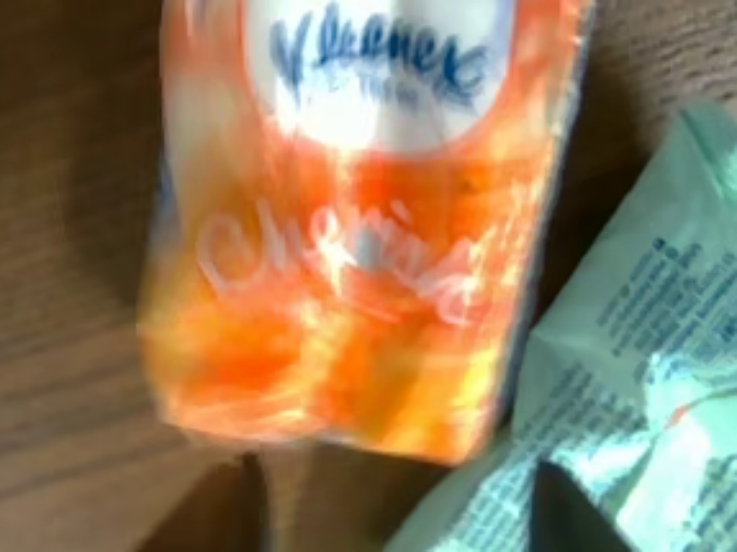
Tell me the distance from the viewpoint to point (653, 419). Measure in cm.
12.8

Q: distance between point (525, 103) and point (653, 419) (cm)?
5.8

Which is nearest the camera out of point (147, 409) and point (322, 293)?
point (322, 293)

Point (322, 293) to point (540, 499), how far (cm)?
3.6

Give me the range from the camera to point (111, 237). Measure in cm.
14.0

depth of point (294, 373)
Measure in cm.
11.1

Depth estimate for point (540, 499), please. Measure in cm.
8.7

